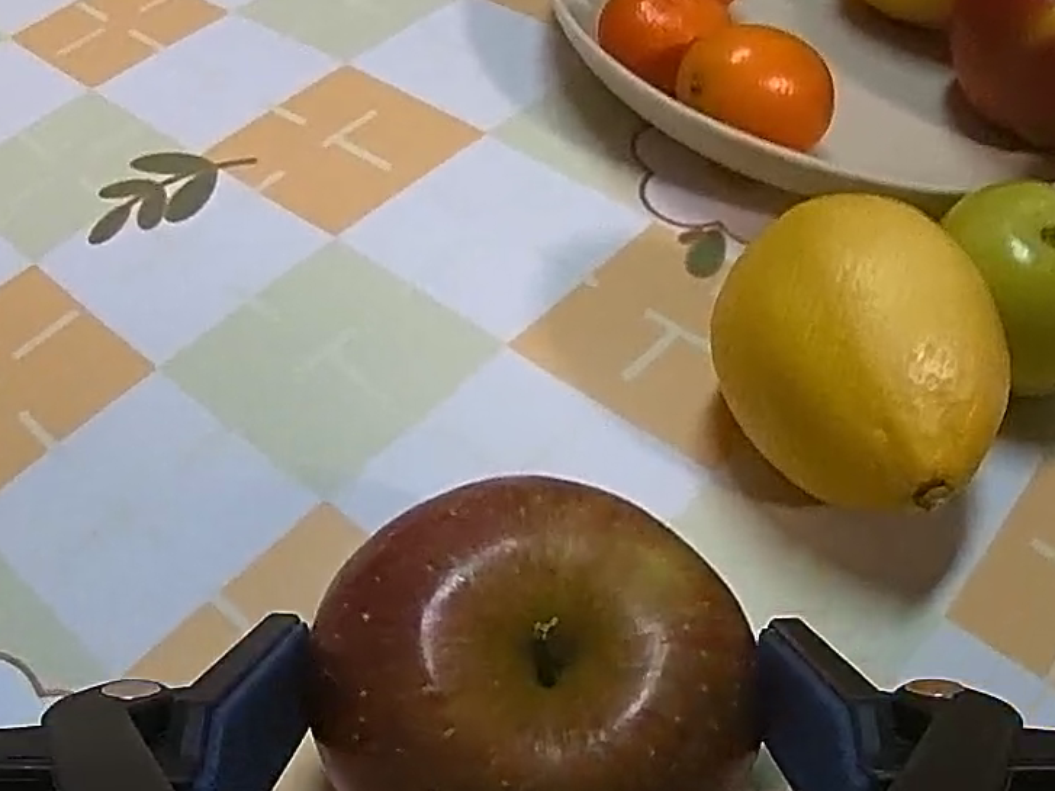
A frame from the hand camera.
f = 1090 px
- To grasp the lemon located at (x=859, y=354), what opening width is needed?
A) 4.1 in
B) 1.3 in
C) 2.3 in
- C) 2.3 in
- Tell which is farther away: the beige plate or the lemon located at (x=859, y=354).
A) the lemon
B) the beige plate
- B) the beige plate
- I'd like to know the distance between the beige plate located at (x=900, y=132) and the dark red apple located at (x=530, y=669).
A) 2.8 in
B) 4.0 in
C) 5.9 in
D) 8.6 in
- D) 8.6 in
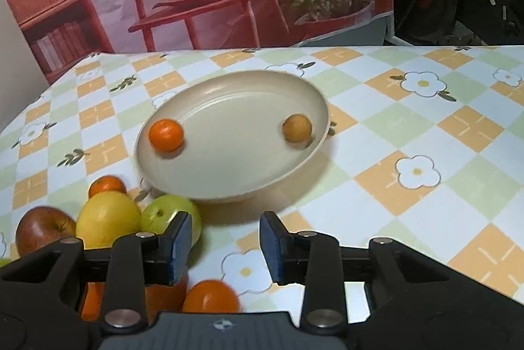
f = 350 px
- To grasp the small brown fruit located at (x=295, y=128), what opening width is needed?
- 1.1 in
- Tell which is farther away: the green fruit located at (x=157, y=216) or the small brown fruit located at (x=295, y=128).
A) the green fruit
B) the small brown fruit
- B) the small brown fruit
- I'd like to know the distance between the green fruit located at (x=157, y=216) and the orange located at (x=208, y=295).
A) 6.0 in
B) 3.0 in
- B) 3.0 in
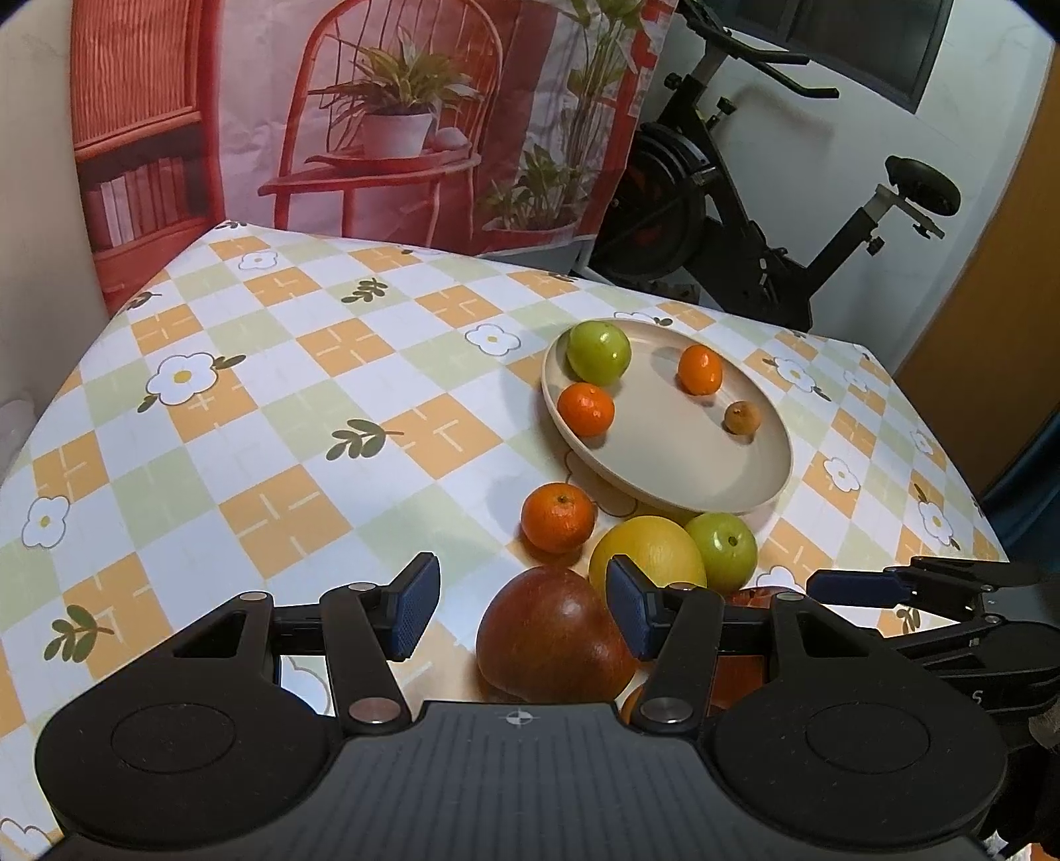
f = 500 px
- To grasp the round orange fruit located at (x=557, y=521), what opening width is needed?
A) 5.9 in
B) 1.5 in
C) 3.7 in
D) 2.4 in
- B) 1.5 in
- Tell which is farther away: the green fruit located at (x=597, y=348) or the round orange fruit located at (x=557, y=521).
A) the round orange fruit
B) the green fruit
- B) the green fruit
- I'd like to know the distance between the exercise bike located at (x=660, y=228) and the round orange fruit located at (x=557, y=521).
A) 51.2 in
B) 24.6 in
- A) 51.2 in
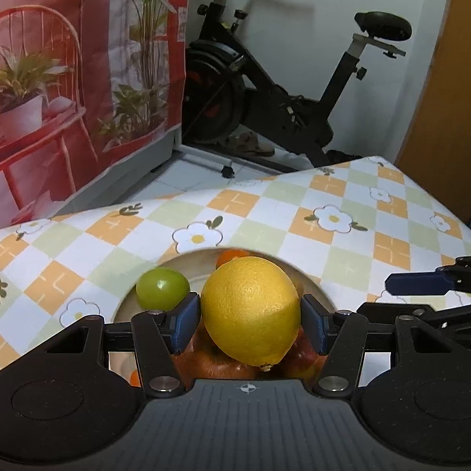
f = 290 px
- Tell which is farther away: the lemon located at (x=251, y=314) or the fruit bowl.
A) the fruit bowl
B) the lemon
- A) the fruit bowl
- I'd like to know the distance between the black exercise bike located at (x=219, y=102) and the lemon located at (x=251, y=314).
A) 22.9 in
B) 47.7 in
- B) 47.7 in
